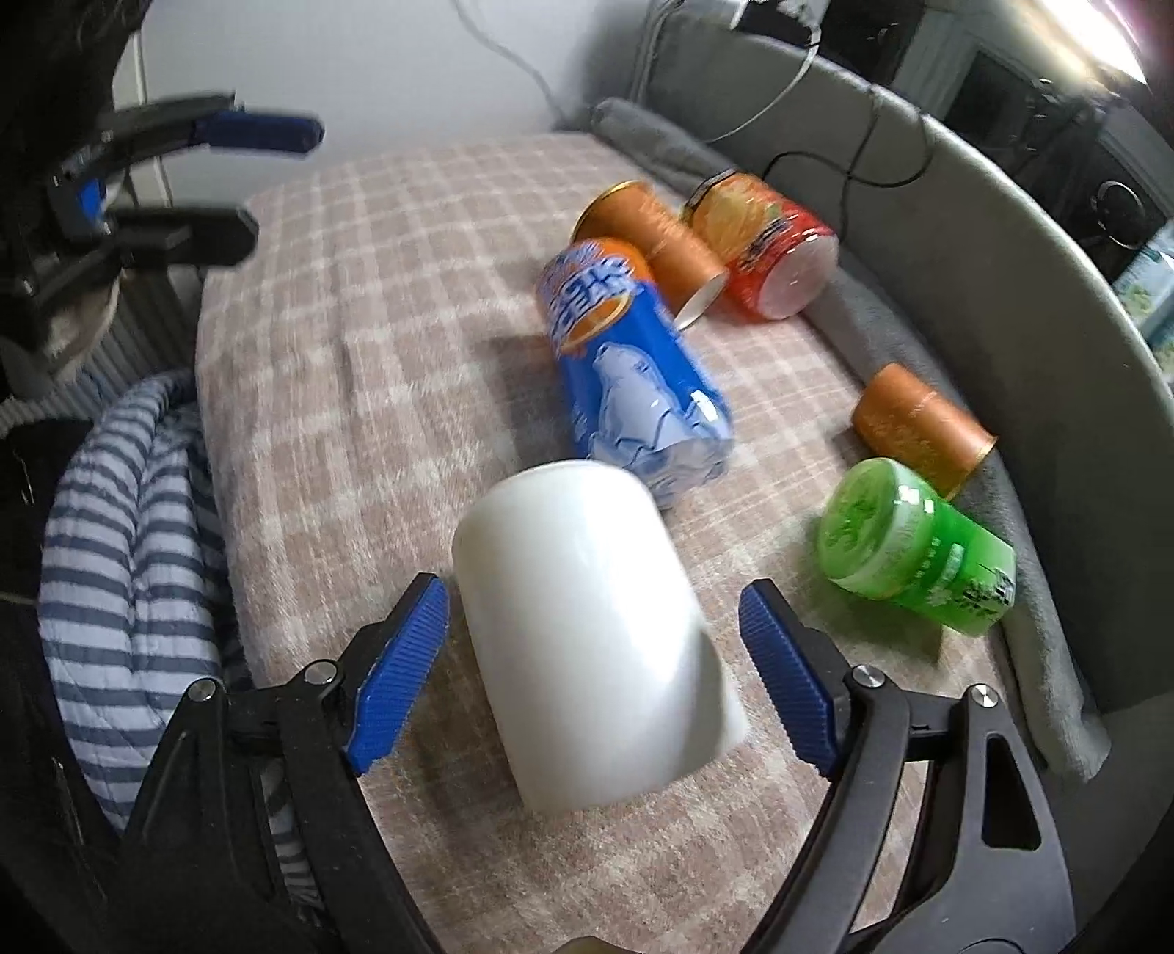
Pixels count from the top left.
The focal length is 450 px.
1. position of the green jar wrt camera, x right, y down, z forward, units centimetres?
(13.0, 3.2, 15.8)
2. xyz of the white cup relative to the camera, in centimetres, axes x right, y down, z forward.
(0.6, 5.4, 9.6)
